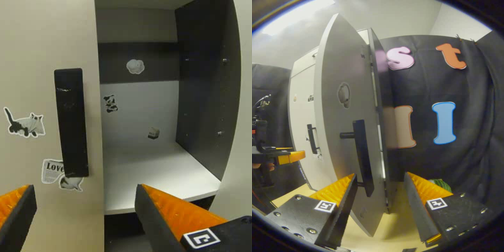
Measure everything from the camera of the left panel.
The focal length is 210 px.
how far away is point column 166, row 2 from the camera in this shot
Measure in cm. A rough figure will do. Around 40 cm.
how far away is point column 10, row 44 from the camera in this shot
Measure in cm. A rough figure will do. Around 20 cm.
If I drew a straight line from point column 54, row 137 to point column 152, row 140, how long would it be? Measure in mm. Around 419 mm.
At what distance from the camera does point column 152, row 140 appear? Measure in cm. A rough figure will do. Around 63 cm.
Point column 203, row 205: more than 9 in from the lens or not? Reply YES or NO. YES.
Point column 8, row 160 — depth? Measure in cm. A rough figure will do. Around 25 cm.
